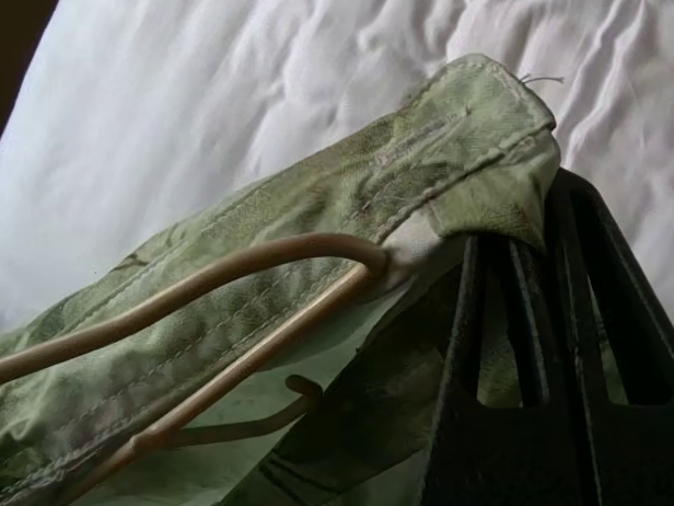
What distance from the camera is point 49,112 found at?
28.89 inches

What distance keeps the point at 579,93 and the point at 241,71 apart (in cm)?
29.1

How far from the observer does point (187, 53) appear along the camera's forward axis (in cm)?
63.2

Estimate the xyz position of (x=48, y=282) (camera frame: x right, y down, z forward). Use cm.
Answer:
(-25.2, 2.4, 70.0)

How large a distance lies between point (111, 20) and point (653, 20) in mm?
503

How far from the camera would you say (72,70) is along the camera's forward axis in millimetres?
719

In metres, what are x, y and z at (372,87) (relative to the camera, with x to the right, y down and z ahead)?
(0.027, -0.121, 0.516)

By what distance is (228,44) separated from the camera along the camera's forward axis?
60.7 centimetres

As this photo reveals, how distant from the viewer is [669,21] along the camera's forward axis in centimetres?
38.8

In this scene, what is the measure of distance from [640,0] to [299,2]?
27.5 cm

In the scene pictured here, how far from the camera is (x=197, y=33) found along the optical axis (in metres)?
0.63

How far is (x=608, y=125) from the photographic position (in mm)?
403

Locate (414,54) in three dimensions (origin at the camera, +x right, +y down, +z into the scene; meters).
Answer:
(0.055, -0.143, 0.499)

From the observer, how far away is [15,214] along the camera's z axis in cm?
74.4

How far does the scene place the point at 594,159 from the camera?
407 millimetres
